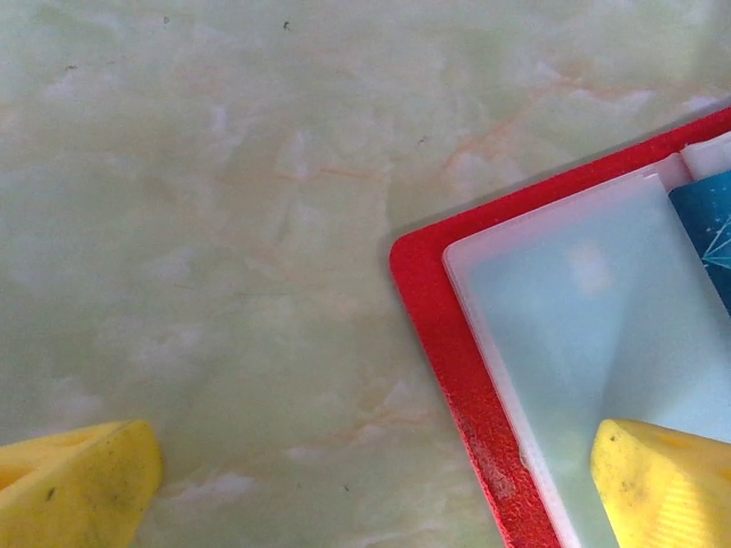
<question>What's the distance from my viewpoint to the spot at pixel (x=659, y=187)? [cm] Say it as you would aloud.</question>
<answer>Eleven centimetres</answer>
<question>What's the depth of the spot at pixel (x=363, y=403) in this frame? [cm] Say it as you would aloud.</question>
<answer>Ten centimetres</answer>
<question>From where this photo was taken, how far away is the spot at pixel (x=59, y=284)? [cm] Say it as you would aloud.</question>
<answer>Ten centimetres</answer>
